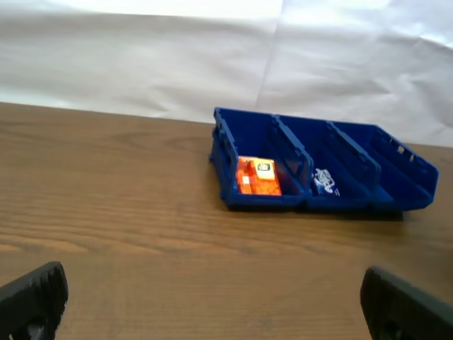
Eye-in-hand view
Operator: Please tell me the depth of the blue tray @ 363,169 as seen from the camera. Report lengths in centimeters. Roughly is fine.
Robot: I'd estimate 41 centimeters.
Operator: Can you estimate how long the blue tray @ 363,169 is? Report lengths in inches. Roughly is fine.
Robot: I'd guess 13 inches.
